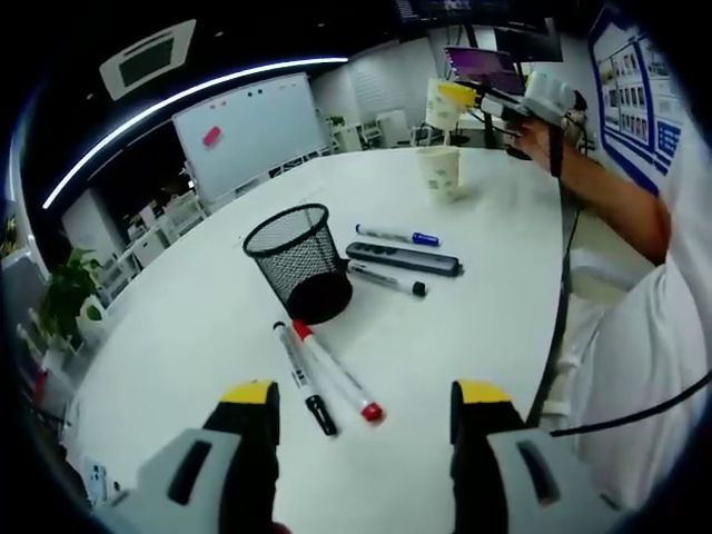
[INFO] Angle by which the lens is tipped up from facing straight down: 55 deg
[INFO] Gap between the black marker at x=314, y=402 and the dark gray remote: 123 millimetres
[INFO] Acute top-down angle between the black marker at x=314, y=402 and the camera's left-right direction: 60 deg
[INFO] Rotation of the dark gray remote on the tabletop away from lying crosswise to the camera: 33 deg
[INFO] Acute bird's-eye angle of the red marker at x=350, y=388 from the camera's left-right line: 53 deg
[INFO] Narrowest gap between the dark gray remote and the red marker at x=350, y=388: 114 millimetres
